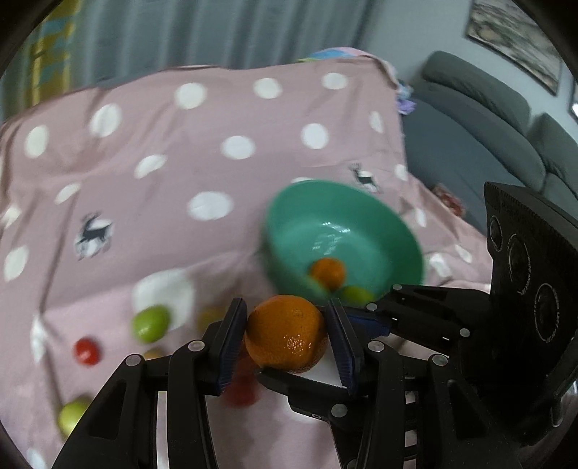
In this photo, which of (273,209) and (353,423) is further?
(273,209)

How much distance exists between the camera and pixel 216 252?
0.281 m

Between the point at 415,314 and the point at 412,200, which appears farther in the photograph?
the point at 412,200

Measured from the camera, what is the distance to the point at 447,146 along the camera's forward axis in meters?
0.570

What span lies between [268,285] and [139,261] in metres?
0.169

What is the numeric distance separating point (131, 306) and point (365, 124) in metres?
0.640

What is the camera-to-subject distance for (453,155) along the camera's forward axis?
1.829 feet

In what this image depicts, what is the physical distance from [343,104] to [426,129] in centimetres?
36.6

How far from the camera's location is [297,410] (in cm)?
7.9

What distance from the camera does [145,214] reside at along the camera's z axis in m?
0.291

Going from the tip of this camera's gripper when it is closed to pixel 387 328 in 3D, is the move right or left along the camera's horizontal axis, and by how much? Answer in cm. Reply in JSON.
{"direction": "right", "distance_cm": 5.9}

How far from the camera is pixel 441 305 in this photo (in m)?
0.111

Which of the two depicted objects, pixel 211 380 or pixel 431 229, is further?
pixel 431 229

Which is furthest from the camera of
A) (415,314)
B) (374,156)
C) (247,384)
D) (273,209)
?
(374,156)

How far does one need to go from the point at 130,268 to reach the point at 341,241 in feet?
1.006

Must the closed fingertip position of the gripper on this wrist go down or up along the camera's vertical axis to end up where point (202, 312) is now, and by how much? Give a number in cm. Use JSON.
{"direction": "down", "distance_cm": 3.2}

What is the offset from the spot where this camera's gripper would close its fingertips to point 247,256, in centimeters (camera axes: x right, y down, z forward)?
(-4.4, -2.3, 11.8)

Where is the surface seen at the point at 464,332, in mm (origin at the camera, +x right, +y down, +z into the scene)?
(99, 48, 88)

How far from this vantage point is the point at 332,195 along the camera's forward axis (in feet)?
1.070

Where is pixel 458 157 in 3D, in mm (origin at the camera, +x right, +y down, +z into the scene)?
(589, -304, 550)

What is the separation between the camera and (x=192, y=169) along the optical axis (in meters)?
0.385

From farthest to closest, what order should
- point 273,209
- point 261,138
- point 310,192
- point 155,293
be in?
point 261,138 > point 310,192 > point 273,209 > point 155,293

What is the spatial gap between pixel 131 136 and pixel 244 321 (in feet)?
1.557

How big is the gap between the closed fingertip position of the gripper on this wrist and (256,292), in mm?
107

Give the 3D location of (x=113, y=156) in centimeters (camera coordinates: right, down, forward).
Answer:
(-36.9, -19.3, 33.9)

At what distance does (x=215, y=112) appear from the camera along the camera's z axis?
429 mm

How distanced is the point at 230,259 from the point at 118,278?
146mm
